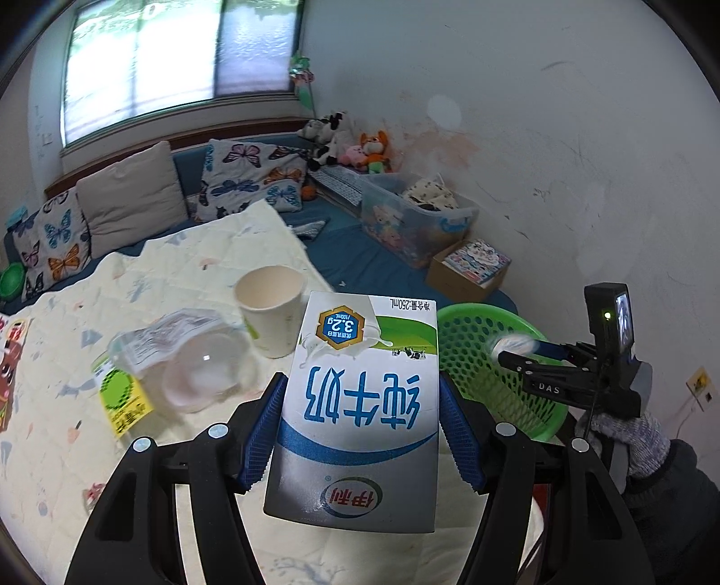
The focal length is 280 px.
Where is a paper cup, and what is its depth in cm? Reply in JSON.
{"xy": [268, 295], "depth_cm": 28.1}
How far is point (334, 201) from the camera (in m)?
1.427
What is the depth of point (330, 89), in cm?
143.7
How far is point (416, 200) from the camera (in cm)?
95.0
